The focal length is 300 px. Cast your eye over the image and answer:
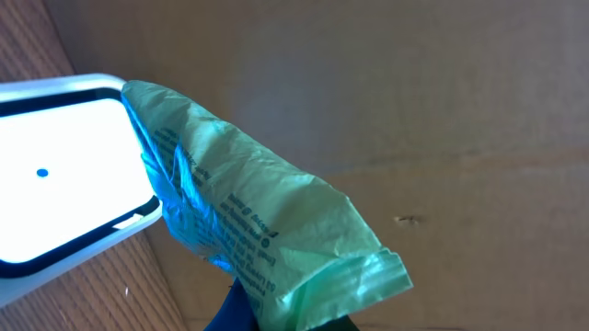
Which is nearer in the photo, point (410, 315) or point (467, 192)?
point (467, 192)

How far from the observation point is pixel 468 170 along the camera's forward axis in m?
0.191

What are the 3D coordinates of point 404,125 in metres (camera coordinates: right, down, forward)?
(0.073, -0.025, 0.194)

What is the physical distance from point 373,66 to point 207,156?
0.138 metres

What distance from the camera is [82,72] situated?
0.758 ft

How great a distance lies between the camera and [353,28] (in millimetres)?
183

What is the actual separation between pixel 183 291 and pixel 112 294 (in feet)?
0.256

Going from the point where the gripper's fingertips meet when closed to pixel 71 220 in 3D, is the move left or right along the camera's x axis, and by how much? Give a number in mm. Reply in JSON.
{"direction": "left", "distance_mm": 106}

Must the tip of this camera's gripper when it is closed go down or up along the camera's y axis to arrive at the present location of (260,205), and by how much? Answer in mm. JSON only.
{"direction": "up", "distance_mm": 24}

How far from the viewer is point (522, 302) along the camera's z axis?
0.693ft

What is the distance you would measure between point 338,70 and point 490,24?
0.086 meters

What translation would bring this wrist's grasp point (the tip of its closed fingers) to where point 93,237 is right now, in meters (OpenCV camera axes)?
(-0.100, 0.002, 0.055)

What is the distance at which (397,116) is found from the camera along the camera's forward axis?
193 millimetres

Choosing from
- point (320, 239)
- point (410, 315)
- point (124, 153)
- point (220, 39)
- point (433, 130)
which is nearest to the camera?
point (320, 239)

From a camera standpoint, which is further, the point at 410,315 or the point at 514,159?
the point at 410,315

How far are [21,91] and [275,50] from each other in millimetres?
137

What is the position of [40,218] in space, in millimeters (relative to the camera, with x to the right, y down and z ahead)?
(-113, 24, 133)

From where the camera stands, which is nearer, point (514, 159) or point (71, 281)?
point (514, 159)

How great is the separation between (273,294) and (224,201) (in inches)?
1.07

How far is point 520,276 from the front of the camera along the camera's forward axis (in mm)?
205

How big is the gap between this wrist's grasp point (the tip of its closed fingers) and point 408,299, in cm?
18.6

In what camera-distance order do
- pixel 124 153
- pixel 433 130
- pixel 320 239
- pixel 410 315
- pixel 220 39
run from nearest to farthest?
pixel 320 239
pixel 124 153
pixel 433 130
pixel 220 39
pixel 410 315

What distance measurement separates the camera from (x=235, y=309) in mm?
63

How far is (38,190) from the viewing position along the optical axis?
0.133 metres

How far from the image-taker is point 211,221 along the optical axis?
8.1cm

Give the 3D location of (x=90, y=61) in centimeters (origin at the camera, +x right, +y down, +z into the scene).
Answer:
(-16.2, -8.3, 23.8)

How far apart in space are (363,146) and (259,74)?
89 mm
